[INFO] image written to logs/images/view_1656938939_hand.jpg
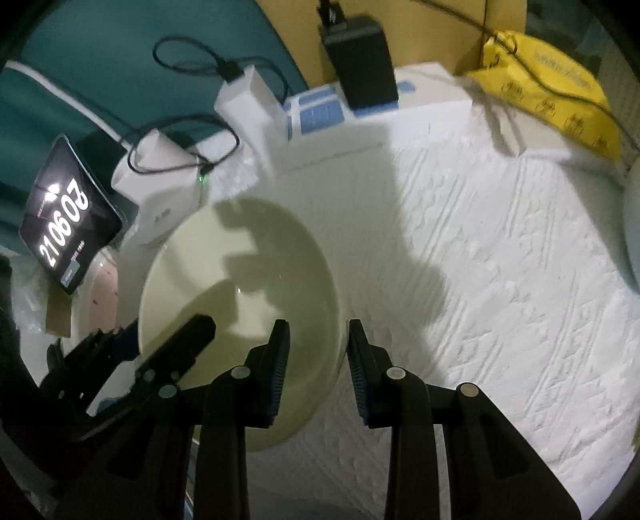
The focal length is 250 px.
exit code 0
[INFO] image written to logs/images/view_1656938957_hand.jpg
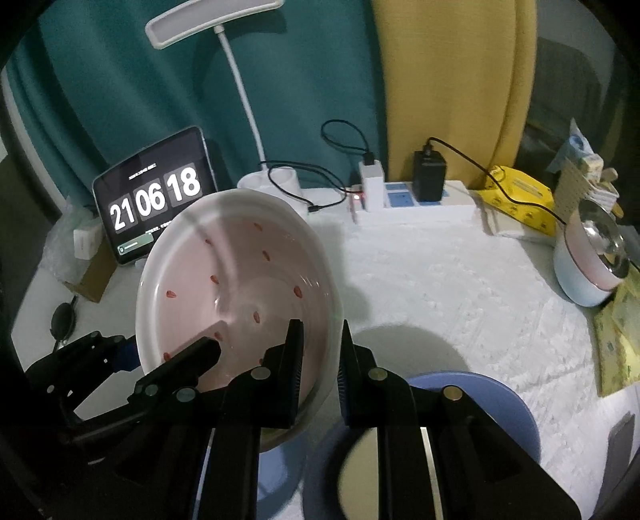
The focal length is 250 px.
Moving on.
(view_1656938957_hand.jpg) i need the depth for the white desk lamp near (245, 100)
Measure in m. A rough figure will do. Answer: 0.25
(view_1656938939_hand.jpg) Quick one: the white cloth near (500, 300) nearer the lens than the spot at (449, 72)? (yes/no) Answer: yes
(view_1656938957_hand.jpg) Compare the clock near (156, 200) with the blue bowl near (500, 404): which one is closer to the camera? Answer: blue bowl
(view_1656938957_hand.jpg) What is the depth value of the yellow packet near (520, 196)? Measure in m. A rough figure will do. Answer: 0.25
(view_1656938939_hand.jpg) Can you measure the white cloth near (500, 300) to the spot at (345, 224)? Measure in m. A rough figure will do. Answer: 0.11
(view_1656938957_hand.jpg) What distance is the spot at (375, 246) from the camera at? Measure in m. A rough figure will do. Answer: 0.32
